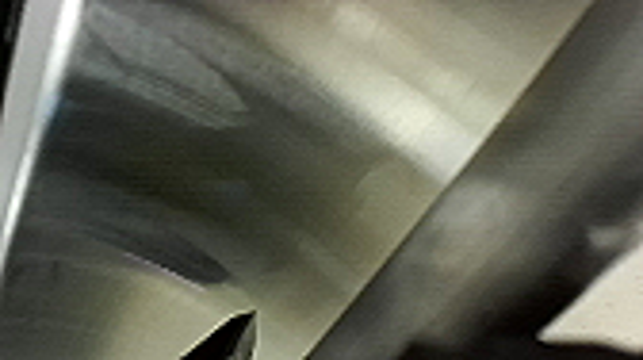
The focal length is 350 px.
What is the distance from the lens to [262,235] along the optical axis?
0.380 feet

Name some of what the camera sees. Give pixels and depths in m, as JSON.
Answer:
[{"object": "brushed grey steel panel", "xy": [288, 143], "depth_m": 0.102}]

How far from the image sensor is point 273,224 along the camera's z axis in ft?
0.37

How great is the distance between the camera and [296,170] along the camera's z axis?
0.345ft

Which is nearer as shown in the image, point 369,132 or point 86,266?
point 369,132

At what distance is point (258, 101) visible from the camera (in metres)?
0.10

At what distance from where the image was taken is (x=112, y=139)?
10.0 centimetres

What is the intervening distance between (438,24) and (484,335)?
0.281 feet

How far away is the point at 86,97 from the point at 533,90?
0.12 metres

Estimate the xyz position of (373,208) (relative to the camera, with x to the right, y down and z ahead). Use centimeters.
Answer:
(1.7, 0.9, 11.0)

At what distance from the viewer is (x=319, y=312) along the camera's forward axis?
12.9 centimetres

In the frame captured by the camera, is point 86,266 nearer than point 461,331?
No

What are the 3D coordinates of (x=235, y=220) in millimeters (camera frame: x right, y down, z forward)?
(-28, 13, 113)

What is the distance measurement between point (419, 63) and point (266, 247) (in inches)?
2.94

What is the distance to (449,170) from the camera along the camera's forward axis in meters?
0.10

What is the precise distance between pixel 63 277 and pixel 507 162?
0.15m

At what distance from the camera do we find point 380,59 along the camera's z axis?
92 millimetres
